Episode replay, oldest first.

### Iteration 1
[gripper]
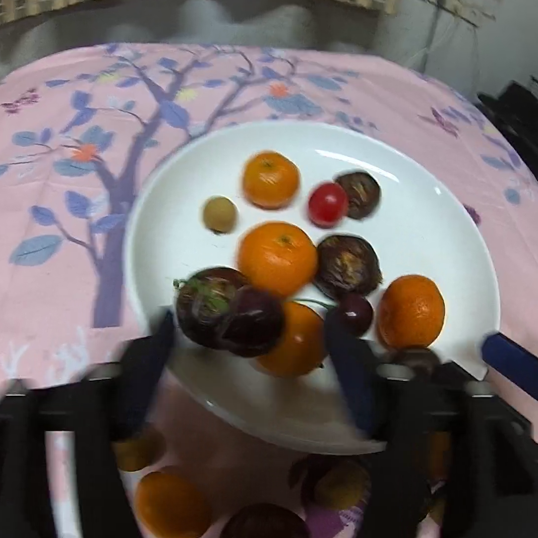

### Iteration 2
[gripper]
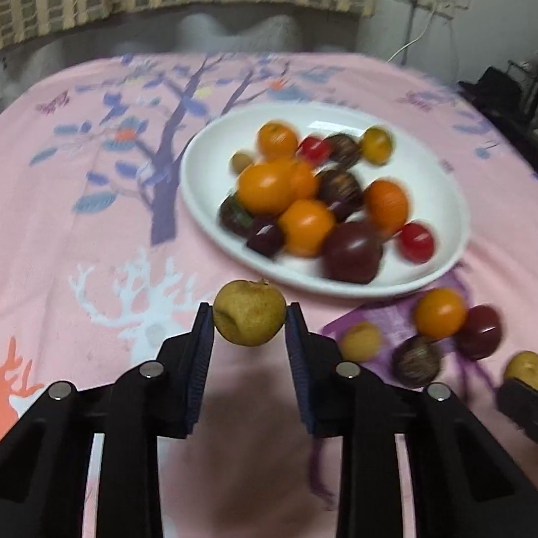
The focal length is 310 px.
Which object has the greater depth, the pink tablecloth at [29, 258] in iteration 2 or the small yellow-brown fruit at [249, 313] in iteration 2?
the pink tablecloth
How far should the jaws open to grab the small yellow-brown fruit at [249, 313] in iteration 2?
approx. 28 millimetres
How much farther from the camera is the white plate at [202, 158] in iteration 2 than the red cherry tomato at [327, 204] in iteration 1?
61 millimetres
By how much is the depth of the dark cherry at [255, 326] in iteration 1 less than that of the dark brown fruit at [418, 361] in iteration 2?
33 millimetres
